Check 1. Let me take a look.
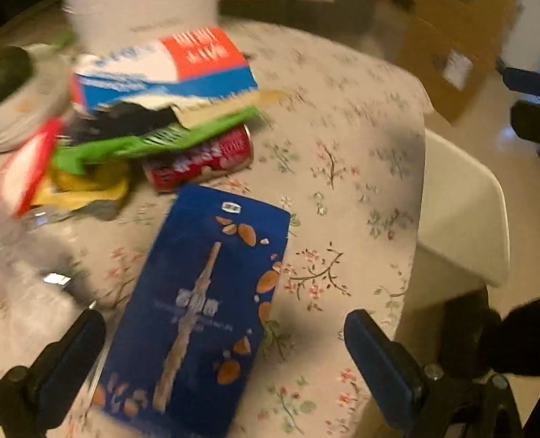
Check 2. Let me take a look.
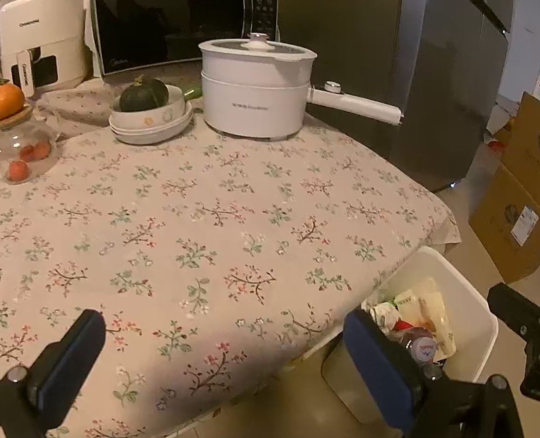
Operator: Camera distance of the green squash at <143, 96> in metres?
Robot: Approx. 0.454 m.
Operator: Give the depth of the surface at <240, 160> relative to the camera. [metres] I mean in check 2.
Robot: Approx. 0.480 m.
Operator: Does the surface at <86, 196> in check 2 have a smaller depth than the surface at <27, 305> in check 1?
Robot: No.
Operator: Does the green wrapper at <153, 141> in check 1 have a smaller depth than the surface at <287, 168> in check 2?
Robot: Yes.
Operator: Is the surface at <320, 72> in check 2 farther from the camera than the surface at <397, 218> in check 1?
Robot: Yes.
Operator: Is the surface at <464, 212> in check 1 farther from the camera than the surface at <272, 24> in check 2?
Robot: No.
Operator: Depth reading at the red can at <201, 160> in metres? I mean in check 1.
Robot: Approx. 0.206 m.
